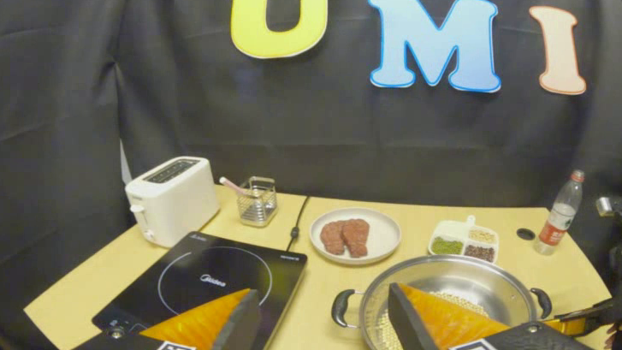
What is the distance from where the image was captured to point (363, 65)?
0.686m

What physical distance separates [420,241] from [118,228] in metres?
1.085

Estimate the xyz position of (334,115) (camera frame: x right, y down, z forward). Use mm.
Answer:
(66, -193, 769)

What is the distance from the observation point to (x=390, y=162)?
2.577ft

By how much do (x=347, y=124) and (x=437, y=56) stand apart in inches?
13.48

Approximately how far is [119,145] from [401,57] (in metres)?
1.074

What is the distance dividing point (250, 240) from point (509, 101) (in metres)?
0.838

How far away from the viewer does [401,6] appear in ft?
1.908

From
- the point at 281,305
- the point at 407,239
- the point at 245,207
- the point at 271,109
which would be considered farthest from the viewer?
the point at 271,109

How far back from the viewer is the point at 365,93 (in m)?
0.719

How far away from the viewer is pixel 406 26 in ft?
1.987

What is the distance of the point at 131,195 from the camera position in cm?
54.9

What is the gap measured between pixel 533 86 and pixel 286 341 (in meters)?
0.939

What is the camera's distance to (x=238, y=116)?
0.839 m

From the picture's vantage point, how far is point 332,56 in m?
0.695

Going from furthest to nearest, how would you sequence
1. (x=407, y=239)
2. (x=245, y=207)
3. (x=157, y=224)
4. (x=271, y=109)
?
(x=271, y=109), (x=245, y=207), (x=407, y=239), (x=157, y=224)

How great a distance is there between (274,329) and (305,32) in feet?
2.589

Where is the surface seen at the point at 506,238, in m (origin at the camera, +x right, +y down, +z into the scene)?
(0.515, 0.203, 0.573)

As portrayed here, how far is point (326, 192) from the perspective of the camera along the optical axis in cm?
88.1

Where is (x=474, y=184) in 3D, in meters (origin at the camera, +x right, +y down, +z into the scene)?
(0.506, 0.041, 0.743)

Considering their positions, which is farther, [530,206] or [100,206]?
[100,206]

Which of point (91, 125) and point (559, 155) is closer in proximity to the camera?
point (559, 155)

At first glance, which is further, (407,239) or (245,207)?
(245,207)
